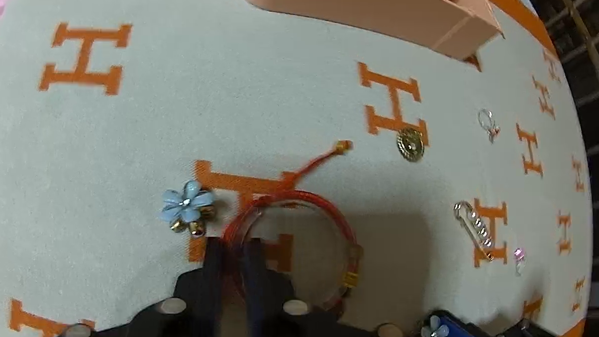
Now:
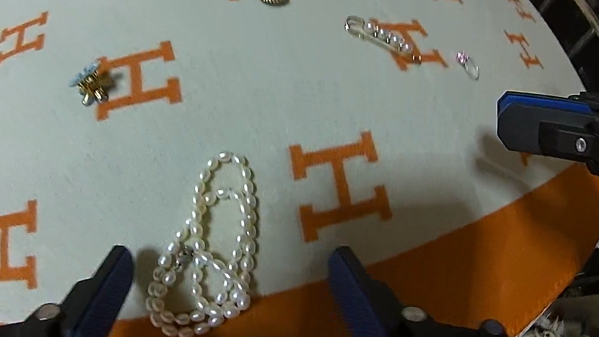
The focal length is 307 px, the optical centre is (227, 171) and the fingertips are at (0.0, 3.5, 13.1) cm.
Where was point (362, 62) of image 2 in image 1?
[451, 257]
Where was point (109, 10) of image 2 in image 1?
[217, 68]
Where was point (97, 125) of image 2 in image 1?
[186, 264]
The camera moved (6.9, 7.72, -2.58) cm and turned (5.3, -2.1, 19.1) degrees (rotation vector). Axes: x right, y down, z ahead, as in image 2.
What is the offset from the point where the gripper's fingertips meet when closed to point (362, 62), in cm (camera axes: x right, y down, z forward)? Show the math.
Match in image 1: (451, 257)
Lens distortion: too large to triangulate
Estimated depth ≈ 15.7 cm
Right of the camera ≈ 7.8 cm
Down from the camera ≈ -6.3 cm
Offset = (right, down, depth) − fingertips = (7.8, -6.3, 15.7) − (0.0, 3.5, 13.1) = (7.8, -9.8, 2.6) cm
Would closing now pinch that exact spot? no
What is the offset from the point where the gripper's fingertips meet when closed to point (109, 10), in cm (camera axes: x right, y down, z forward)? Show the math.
Match in image 1: (217, 68)
Lens distortion: too large to triangulate
Estimated depth ≈ 17.5 cm
Right of the camera ≈ -8.0 cm
Down from the camera ≈ -10.8 cm
Offset = (right, down, depth) − fingertips = (-8.0, -10.8, 17.5) − (0.0, 3.5, 13.1) = (-8.0, -14.3, 4.4) cm
Would closing now pinch that exact spot? no
